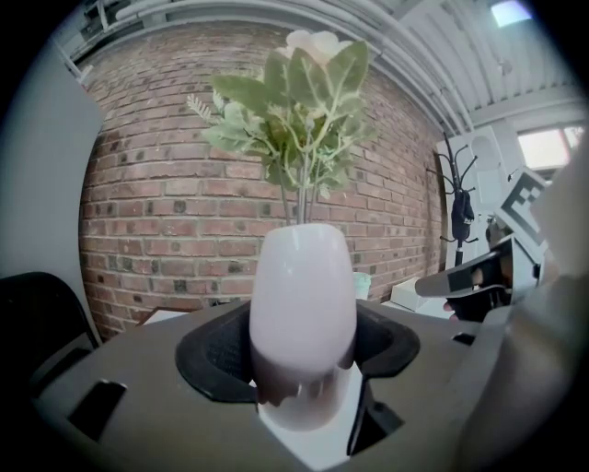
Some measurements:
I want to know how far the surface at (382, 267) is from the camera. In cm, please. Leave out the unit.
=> 59.3
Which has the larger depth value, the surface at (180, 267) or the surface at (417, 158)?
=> surface at (417, 158)
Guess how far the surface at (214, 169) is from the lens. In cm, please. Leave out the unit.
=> 35.7
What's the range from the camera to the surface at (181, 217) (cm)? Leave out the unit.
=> 33.2
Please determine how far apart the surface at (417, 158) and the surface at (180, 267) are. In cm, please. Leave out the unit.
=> 142.0
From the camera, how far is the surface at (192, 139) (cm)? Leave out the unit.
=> 32.6
